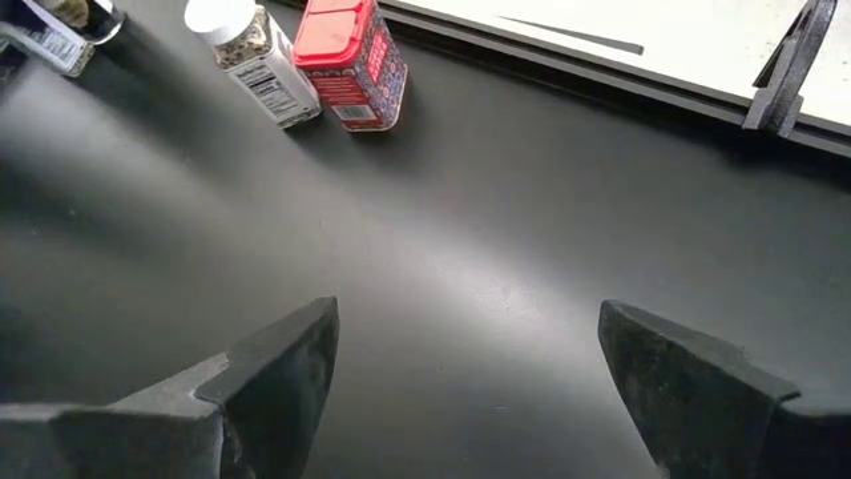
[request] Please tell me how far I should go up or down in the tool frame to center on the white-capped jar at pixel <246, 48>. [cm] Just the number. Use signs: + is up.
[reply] 7.7
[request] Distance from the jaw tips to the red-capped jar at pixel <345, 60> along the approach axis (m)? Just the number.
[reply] 0.203
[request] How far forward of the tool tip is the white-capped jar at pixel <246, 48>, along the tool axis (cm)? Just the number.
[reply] 23.0
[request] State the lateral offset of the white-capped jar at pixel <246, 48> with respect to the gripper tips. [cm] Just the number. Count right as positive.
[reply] -14.0
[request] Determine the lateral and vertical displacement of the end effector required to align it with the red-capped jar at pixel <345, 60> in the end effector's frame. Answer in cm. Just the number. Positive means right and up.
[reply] -6.6, 6.8
